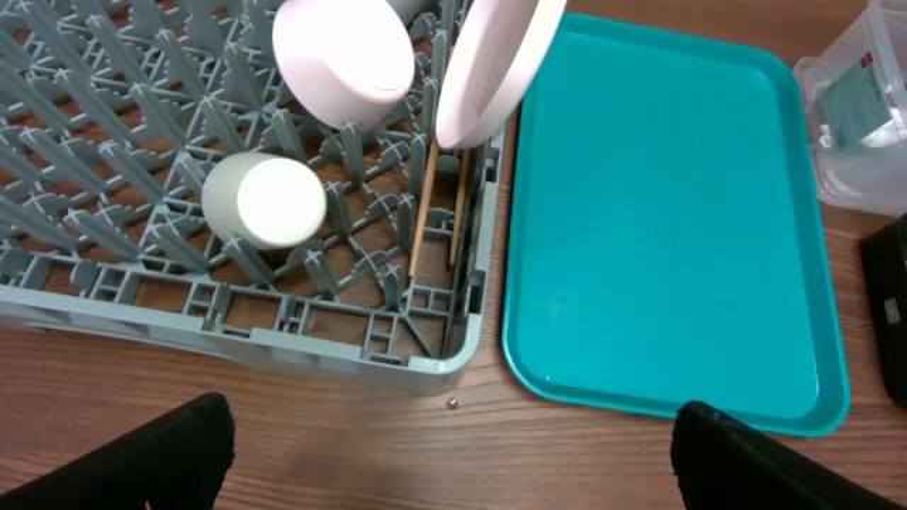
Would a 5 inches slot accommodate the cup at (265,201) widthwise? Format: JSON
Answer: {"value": true}
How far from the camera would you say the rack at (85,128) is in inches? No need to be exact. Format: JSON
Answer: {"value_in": 16}
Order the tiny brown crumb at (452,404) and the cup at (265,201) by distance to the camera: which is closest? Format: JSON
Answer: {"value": "cup"}
